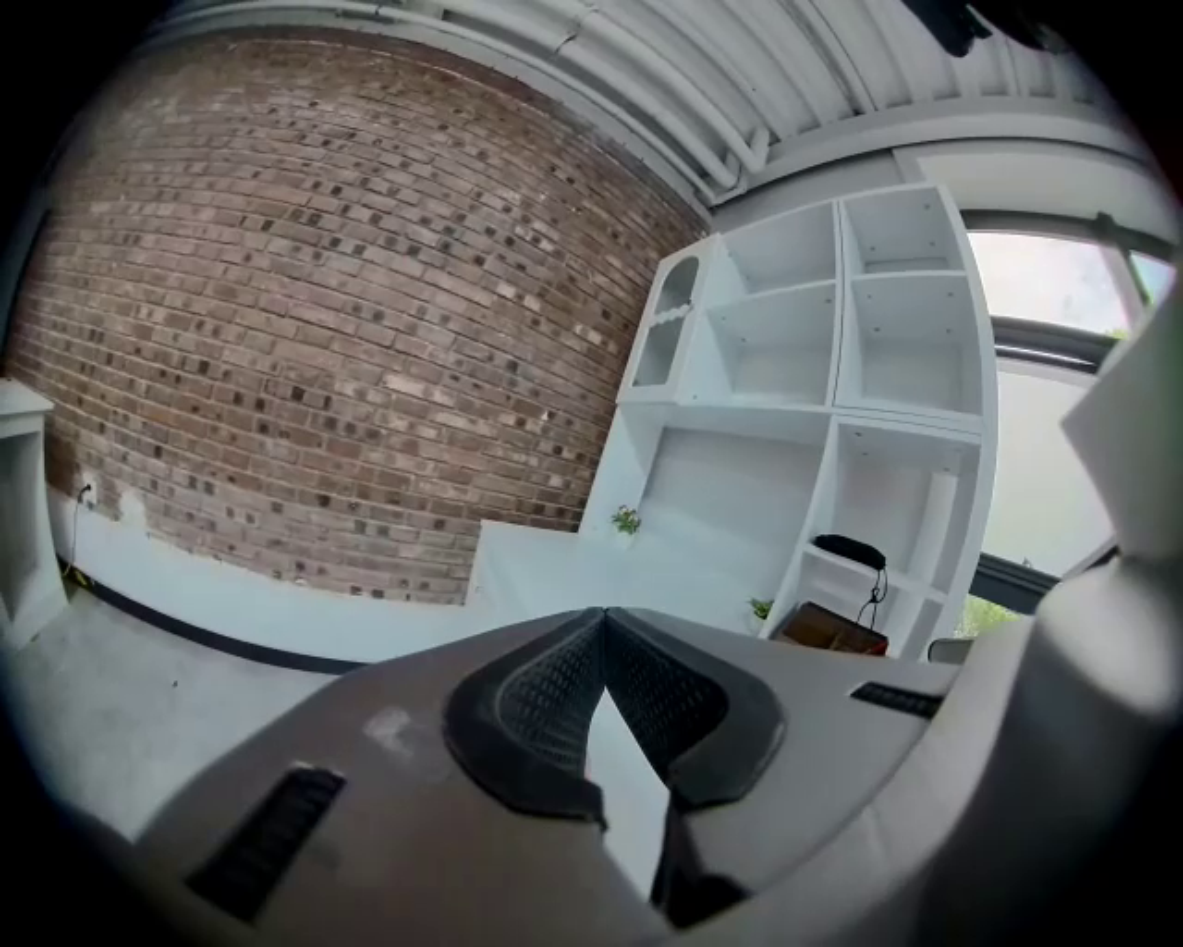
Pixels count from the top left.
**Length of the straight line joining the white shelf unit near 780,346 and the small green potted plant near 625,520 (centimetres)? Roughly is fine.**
around 78 cm

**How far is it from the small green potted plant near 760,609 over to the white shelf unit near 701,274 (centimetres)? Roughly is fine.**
around 98 cm

